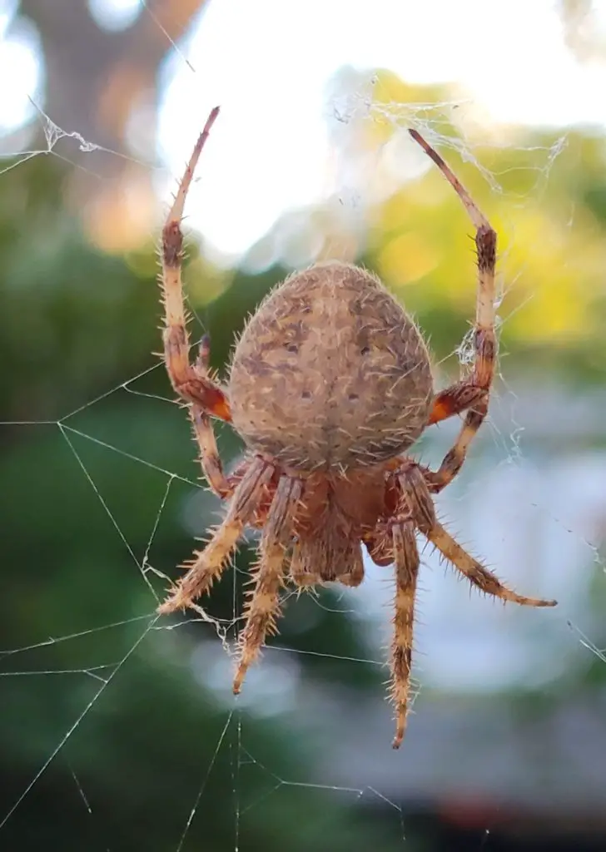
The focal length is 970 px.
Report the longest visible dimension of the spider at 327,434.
4.0 cm.
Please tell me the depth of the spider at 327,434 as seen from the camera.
5.6 cm.
